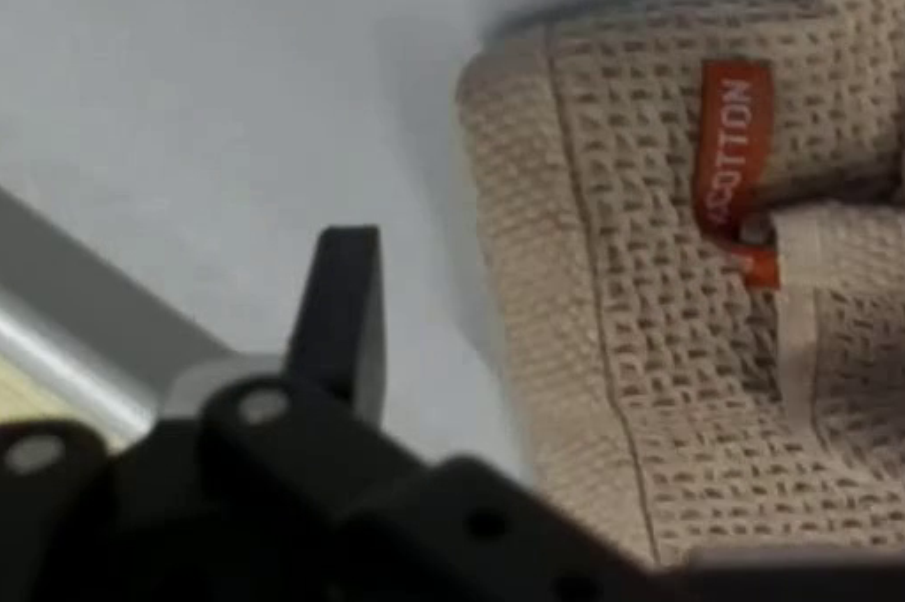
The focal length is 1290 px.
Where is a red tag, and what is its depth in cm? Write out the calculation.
Pixel: (739, 82)
Edge pixels: (730, 60), (736, 256)
Size in the image = √((736 − 730)² + (256 − 60)²) = 196 px
Actual size ≈ 3.3 cm
Depth = focal length × actual size / size in the image = 1290 × 3.3 / 196 = 21.7 cm
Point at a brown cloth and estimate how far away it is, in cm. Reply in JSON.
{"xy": [850, 409], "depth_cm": 22.2}
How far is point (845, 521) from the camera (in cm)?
23.5
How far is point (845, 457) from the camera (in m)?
0.221
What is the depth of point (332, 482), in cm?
10.0
